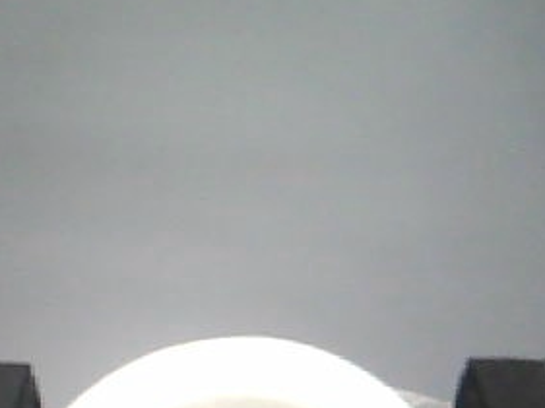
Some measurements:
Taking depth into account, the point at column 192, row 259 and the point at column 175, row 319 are 0.1 meters apart.
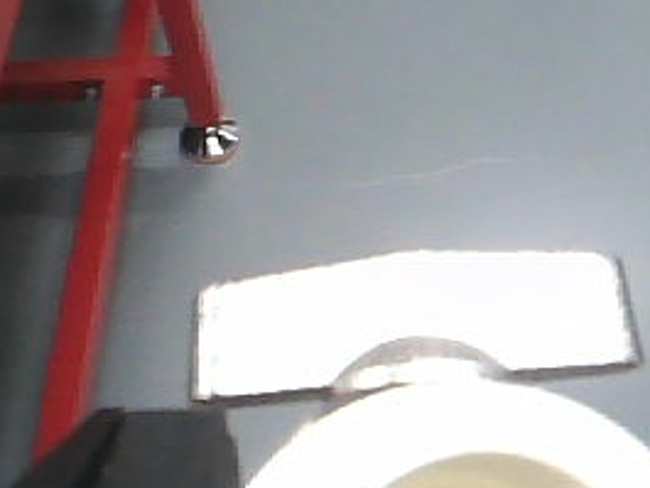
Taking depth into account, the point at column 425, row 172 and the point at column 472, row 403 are 1.4 meters apart.
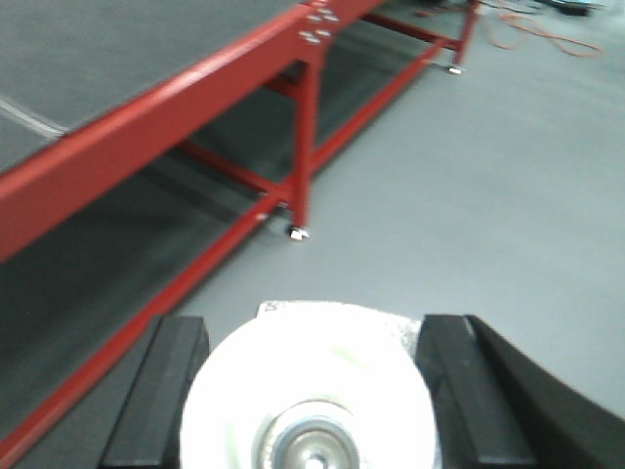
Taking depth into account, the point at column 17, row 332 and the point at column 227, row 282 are 0.6 meters apart.
